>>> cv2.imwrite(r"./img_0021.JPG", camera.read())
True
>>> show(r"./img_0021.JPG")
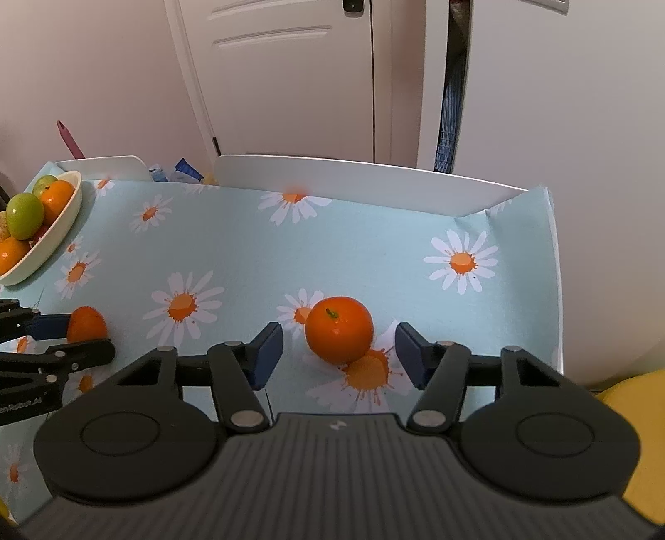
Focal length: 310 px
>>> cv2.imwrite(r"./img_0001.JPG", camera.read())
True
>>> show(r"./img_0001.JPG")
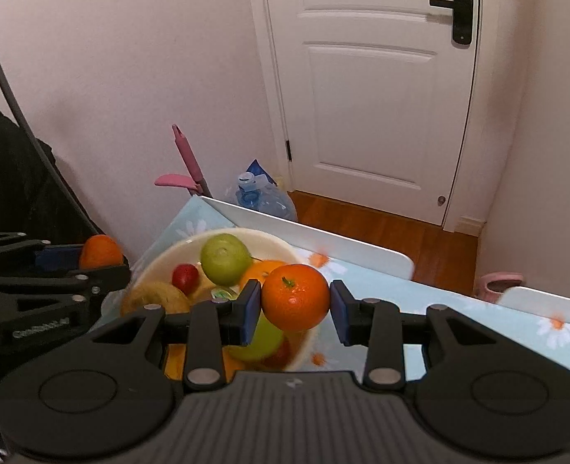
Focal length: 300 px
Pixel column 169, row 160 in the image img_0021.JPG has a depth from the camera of 118 cm.
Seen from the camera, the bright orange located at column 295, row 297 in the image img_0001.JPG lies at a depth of 13 cm.
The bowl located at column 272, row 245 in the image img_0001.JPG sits 33 cm from the camera.
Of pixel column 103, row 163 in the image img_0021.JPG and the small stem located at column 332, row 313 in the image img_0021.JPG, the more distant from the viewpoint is pixel column 103, row 163 in the image img_0021.JPG.
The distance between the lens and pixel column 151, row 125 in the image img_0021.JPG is 102 cm.
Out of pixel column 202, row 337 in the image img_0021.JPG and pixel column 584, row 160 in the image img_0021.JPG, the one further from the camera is pixel column 584, row 160 in the image img_0021.JPG.
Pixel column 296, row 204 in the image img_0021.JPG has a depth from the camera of 25 cm.
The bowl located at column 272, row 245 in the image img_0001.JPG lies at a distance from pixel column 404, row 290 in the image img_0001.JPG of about 15 cm.
